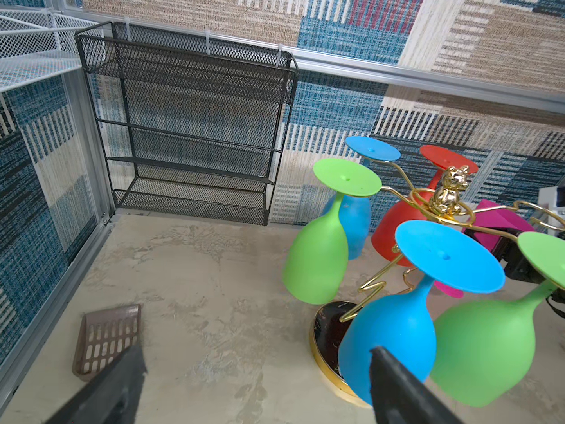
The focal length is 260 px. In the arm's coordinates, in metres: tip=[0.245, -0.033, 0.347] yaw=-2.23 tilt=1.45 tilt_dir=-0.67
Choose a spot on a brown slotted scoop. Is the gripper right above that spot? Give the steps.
Brown slotted scoop: pixel (110, 328)
Spot straight below the gripper: below the image
Offset right in the image ≈ -0.189 m
Offset up in the image ≈ 0.210 m
Image right, in the arm's axes = (cos(yaw), sin(yaw)) = (cos(-2.23), sin(-2.23)) = (-0.612, -0.790)
Image up, in the arm's axes = (-sin(yaw), cos(yaw)) = (0.790, -0.612)
Move = offset right · image right + offset up · image up = -0.189 · (-0.612, -0.790) + 0.210 · (0.790, -0.612) = (0.282, 0.021) m
Goal = tip + move = (0.245, -0.033) + (0.282, 0.021) = (0.527, -0.012) m
Distance to move = √(0.282² + 0.021²) = 0.283 m
Lined up (within 0.02 m)? 0.283 ≥ 0.02, so no
